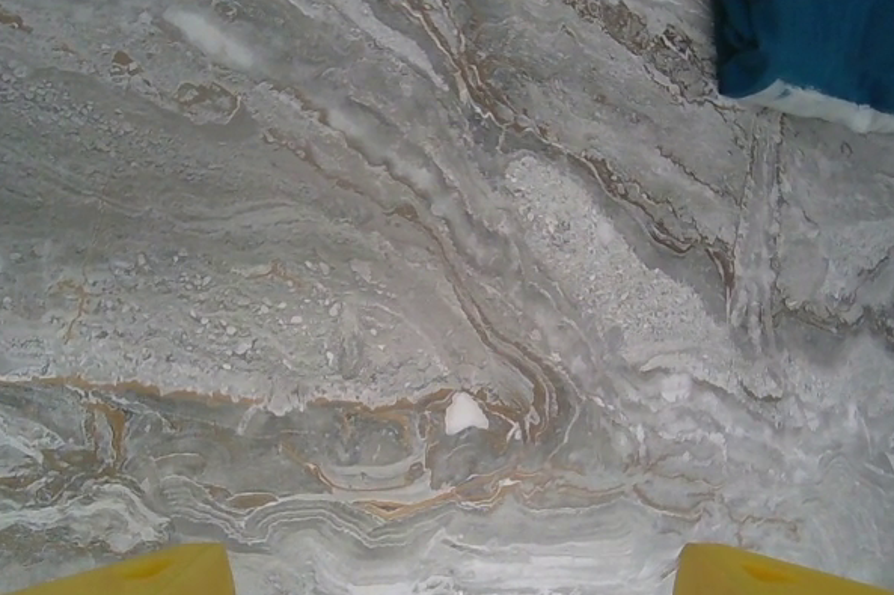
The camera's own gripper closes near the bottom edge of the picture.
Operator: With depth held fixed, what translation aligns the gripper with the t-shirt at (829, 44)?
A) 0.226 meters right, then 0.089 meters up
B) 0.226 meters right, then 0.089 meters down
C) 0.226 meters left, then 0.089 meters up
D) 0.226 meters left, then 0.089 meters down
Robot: A
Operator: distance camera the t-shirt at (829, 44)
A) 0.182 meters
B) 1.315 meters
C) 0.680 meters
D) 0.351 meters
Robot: D
